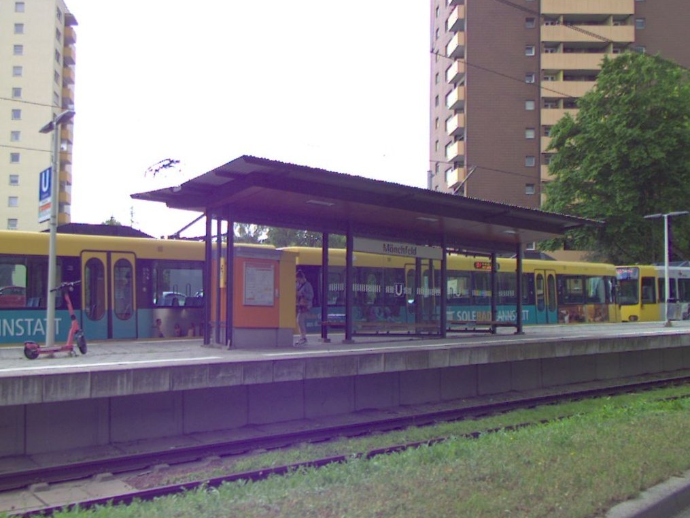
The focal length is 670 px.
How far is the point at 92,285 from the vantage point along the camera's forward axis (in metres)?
15.9

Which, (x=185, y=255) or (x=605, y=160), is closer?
(x=185, y=255)

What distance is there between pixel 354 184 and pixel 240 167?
2.76 meters

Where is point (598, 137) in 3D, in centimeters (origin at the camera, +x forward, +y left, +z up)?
(4570, -1521, 716)

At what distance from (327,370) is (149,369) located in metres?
3.21

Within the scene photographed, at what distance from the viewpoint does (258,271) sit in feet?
44.5

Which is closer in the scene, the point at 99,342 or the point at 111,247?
the point at 99,342

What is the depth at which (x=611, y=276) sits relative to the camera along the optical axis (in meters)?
31.0

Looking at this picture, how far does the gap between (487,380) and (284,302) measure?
4.58 metres

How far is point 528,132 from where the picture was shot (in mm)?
73223

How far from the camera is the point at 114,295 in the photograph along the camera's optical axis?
50.3 ft

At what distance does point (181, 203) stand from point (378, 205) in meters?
4.19

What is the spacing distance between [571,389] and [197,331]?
870cm

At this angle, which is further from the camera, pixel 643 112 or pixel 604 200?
pixel 604 200

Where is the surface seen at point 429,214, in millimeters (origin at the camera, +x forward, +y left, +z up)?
(15967, -1842, 968)

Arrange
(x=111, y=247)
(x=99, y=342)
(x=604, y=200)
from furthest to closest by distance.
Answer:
(x=604, y=200)
(x=111, y=247)
(x=99, y=342)

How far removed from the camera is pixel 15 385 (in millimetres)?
7402

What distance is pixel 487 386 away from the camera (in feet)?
49.1

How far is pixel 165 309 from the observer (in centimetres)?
1630

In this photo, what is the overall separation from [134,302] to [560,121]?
39145 mm

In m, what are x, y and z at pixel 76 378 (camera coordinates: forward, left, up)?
(7.95, 3.34, -1.43)

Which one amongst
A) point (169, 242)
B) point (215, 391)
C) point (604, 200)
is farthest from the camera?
point (604, 200)

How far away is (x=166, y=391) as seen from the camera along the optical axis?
9.58 m
